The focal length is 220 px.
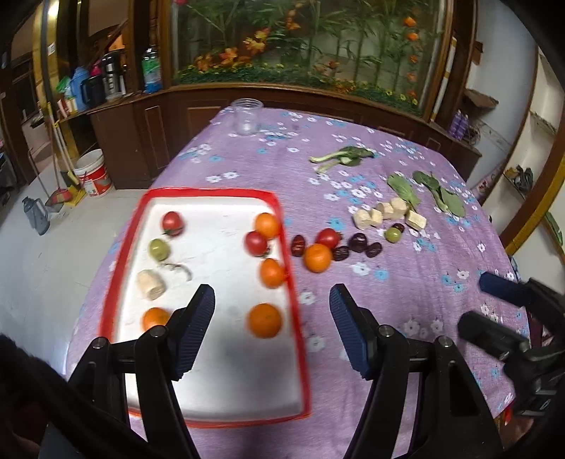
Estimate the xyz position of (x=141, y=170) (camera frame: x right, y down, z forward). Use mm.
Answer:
(-976, -454, 1377)

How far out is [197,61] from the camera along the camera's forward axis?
1.02 metres

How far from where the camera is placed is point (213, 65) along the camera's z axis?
3.365 feet

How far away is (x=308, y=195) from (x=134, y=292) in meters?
0.31

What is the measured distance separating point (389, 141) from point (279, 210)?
0.57 metres

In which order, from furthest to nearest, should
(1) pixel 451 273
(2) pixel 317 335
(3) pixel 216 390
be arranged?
(1) pixel 451 273, (2) pixel 317 335, (3) pixel 216 390

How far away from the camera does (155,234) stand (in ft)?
0.91

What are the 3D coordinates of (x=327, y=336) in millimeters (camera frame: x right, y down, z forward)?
(63, 117, 218)

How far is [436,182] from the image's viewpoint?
450mm

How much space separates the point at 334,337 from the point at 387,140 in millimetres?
672

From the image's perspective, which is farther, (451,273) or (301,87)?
(301,87)

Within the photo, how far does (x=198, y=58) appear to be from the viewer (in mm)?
1002

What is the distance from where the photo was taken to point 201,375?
0.17 m

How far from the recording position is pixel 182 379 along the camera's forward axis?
0.17 meters

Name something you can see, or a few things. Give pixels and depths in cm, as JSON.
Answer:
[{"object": "red-rimmed tray", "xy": [283, 226], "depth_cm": 28.4}, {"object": "green fruit", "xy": [393, 234], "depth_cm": 30.8}, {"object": "orange", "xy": [318, 258], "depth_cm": 25.8}, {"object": "tomato", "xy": [329, 238], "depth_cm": 28.4}]

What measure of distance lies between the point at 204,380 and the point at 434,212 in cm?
52.1

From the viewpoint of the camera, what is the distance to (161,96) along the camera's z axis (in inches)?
42.50

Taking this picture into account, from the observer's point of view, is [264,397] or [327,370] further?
[327,370]
